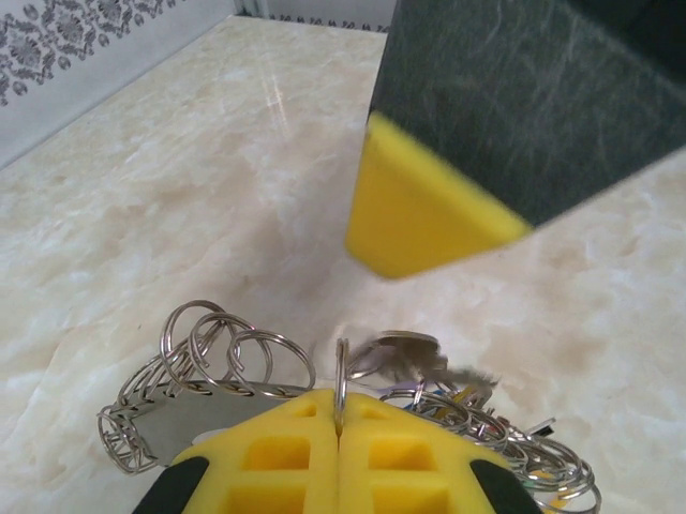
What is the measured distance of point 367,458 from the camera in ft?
0.215

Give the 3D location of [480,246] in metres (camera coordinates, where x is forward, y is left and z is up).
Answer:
(0.078, -0.027, 0.003)

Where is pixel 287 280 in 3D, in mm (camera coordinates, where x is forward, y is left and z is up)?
(297, 34, -14)

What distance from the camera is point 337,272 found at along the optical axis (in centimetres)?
29.5

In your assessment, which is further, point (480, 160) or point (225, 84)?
point (225, 84)

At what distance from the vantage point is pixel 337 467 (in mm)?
63

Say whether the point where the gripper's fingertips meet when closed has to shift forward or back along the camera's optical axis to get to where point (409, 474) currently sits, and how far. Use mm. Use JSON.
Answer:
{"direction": "back", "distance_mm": 33}

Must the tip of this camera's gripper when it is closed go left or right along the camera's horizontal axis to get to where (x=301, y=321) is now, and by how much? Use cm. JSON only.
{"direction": "left", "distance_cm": 2.3}

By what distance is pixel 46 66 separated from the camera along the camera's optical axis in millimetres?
484

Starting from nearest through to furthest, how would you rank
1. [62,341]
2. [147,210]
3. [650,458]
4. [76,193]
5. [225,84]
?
[650,458] < [62,341] < [147,210] < [76,193] < [225,84]

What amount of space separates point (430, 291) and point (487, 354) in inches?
2.12

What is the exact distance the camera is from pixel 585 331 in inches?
9.54

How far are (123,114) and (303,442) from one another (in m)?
0.518

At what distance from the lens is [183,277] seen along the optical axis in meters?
0.312

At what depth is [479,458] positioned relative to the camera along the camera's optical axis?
0.064 metres

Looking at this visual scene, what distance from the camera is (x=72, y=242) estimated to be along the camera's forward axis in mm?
354

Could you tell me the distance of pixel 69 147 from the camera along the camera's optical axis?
453 millimetres

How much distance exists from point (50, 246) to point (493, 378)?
360mm

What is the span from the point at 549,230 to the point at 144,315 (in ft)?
0.951

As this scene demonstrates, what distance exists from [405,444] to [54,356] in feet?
0.968

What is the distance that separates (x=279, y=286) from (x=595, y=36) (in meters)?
0.251

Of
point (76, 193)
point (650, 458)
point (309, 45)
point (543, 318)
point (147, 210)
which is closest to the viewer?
point (650, 458)

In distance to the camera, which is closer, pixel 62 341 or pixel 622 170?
pixel 622 170

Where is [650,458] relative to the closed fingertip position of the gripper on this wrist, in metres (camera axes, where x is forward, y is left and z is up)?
(0.104, -0.149, -0.060)

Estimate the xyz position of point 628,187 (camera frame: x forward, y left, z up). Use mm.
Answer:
(307, -216, 54)

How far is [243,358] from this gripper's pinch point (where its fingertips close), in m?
0.181

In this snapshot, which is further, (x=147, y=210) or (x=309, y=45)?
(x=309, y=45)
